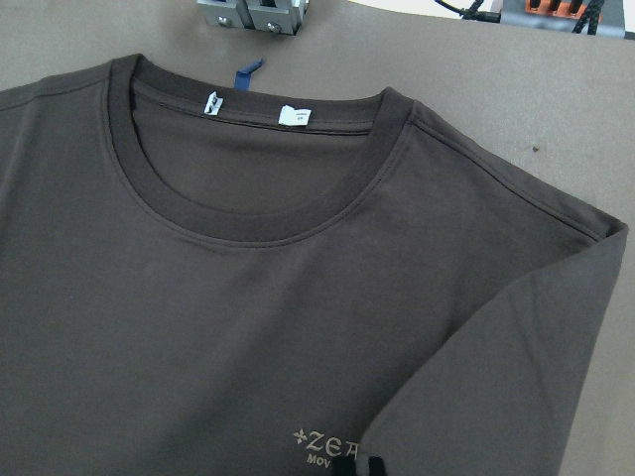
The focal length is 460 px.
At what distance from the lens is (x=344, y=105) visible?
0.938ft

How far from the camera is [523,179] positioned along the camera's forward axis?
26.6 centimetres

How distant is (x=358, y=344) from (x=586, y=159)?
170 millimetres

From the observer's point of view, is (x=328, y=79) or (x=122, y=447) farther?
(x=328, y=79)

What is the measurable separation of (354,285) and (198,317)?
93 mm

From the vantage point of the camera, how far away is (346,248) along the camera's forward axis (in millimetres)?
268

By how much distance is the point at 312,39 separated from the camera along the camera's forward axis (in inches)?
11.67

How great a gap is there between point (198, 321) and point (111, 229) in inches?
3.24

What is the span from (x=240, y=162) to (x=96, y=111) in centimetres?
10.6

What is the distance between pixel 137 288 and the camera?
27.7cm

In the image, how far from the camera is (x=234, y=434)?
0.831 ft

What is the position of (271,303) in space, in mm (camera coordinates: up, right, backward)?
(-39, -28, -267)

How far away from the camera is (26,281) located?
285 mm

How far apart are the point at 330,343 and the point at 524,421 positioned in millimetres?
105

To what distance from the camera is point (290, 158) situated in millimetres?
284

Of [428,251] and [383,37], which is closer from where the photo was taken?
[428,251]

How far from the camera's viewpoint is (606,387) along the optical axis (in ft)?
0.788

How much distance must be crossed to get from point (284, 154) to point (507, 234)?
14.0cm

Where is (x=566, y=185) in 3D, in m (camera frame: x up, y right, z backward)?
(0.029, 0.142, -0.264)

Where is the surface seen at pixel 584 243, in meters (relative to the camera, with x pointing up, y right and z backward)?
(-0.004, 0.148, -0.255)

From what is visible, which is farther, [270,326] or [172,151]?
[172,151]
